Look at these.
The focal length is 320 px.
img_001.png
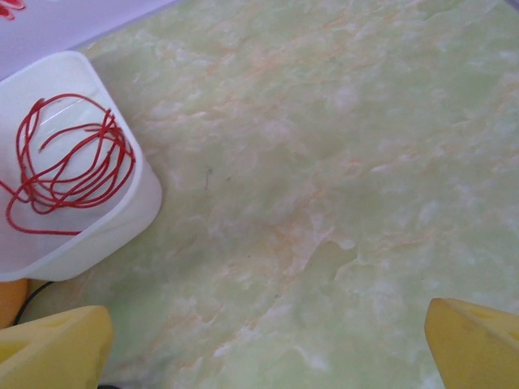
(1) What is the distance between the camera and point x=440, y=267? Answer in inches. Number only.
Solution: 9.5
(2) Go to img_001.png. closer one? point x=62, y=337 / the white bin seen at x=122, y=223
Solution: point x=62, y=337
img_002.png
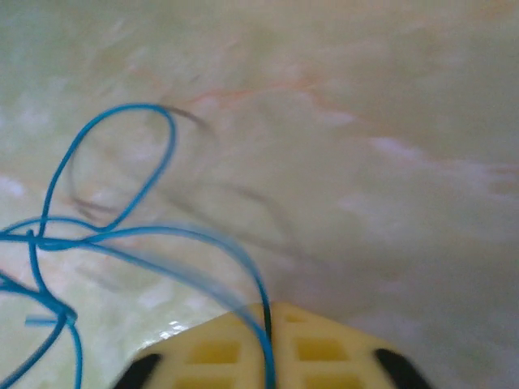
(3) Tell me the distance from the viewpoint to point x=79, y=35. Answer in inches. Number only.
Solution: 5.4
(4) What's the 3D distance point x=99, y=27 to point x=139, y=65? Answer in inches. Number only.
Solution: 1.2
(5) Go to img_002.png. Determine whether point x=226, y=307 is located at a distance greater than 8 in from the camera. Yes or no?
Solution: no
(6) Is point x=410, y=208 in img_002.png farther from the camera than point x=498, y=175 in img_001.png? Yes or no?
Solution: no
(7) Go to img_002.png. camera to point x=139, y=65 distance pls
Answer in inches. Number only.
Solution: 5.0
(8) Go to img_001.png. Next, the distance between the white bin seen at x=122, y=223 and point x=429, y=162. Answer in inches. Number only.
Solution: 10.6
